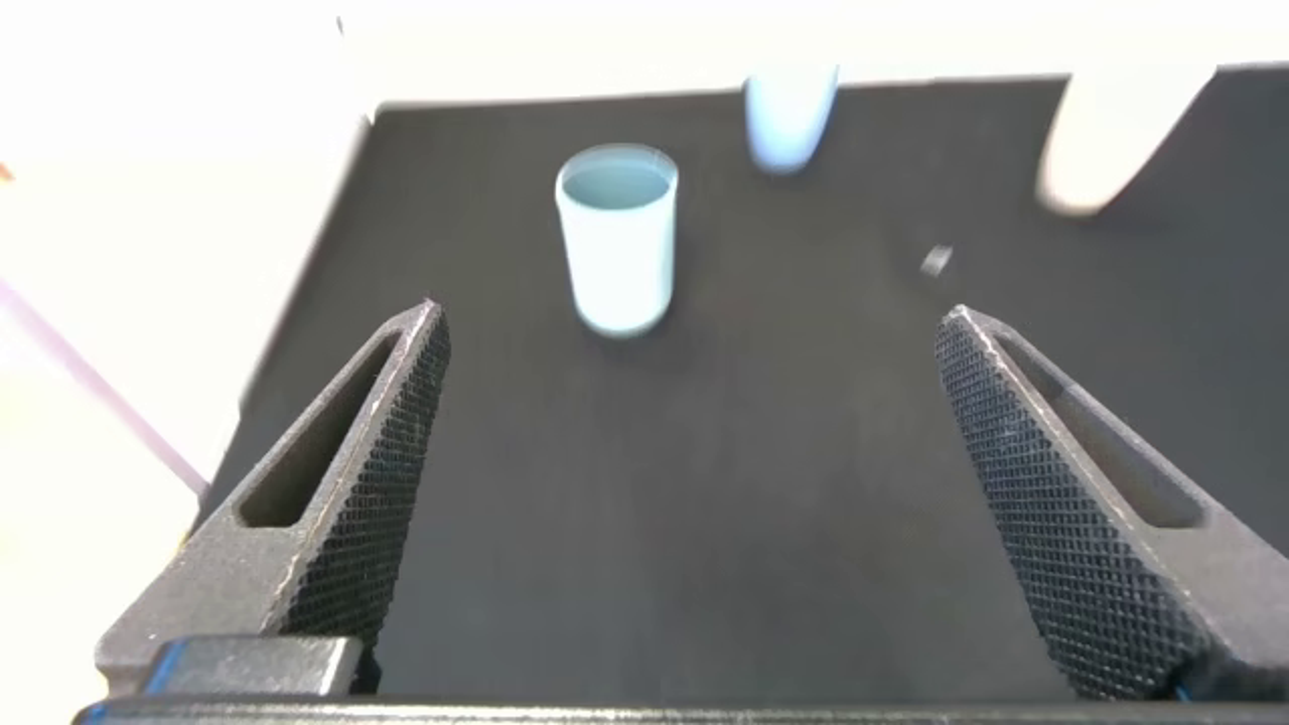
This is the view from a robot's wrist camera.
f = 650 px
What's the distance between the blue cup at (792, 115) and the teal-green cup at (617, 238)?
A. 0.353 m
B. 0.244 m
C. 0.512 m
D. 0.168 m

B. 0.244 m

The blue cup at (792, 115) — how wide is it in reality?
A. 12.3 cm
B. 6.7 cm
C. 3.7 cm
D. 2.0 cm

B. 6.7 cm

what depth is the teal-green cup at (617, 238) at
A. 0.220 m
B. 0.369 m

B. 0.369 m

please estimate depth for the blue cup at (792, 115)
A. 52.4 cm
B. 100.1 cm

A. 52.4 cm

